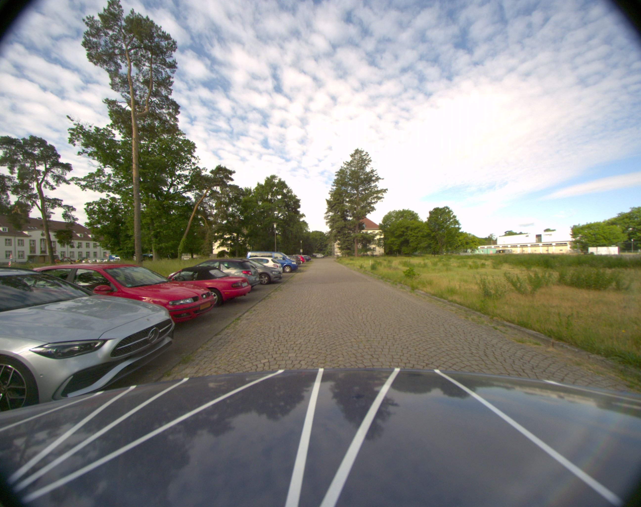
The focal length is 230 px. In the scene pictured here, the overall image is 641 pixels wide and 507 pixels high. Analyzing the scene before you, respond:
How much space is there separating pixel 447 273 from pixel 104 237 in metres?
78.4

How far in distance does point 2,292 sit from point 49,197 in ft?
183

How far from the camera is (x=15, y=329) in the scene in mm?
2509

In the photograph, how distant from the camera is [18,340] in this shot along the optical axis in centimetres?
234

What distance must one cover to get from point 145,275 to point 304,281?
8802 mm

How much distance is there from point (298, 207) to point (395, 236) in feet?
104

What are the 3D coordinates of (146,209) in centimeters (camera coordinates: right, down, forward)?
(-2868, -754, 3683)

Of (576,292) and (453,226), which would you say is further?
(453,226)

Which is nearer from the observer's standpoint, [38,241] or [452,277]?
[452,277]

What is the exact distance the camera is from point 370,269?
18.6m

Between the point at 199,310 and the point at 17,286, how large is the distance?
2581 millimetres

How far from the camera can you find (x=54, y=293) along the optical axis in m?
3.52

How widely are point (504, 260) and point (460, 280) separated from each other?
49.9 feet

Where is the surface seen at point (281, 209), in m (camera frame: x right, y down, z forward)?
(-11.91, -13.88, 66.61)

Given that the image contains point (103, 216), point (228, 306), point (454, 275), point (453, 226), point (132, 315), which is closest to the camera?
point (132, 315)

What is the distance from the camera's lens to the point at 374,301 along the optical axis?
25.0 ft

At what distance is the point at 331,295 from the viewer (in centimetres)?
911

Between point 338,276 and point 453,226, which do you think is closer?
point 338,276

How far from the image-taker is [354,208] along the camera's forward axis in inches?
2503

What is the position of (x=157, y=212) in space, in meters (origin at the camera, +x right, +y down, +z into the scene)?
(-28.83, -7.66, 39.53)

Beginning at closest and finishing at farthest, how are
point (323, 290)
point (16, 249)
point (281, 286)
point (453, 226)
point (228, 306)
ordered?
point (228, 306) < point (323, 290) < point (281, 286) < point (453, 226) < point (16, 249)

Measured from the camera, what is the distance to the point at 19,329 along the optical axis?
2539 mm

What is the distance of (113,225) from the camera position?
5477cm
